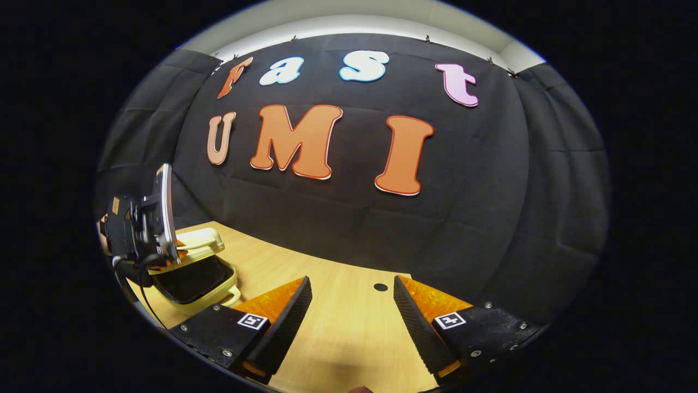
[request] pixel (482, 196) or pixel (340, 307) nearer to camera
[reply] pixel (340, 307)
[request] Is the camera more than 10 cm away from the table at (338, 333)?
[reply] yes
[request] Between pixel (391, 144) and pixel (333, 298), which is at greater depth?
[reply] pixel (391, 144)
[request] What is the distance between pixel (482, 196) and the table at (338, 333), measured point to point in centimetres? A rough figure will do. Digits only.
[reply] 68
